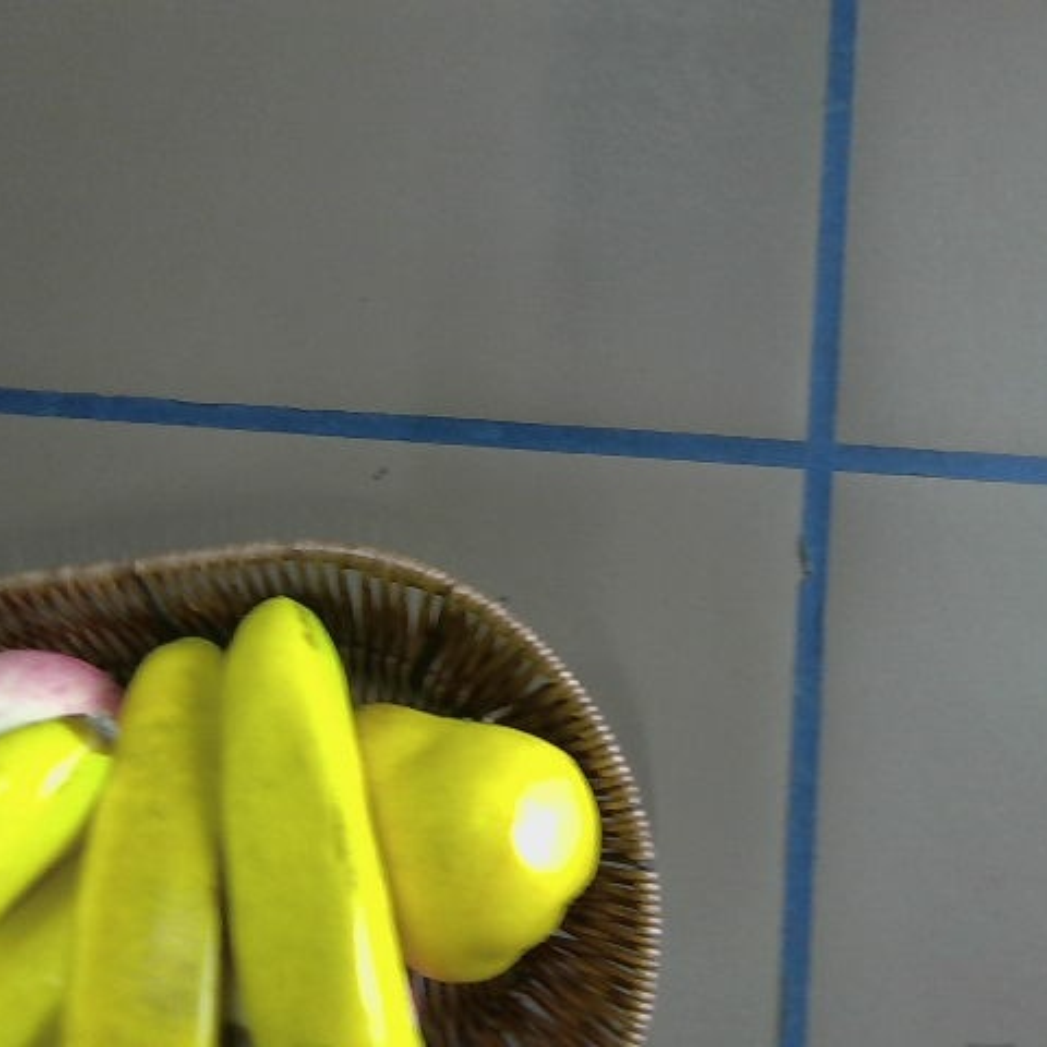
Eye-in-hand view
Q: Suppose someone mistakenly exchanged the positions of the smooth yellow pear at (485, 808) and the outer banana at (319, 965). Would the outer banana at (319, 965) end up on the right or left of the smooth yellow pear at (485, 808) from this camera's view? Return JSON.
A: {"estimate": "right"}
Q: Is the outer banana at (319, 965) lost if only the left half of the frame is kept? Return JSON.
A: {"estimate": "no"}
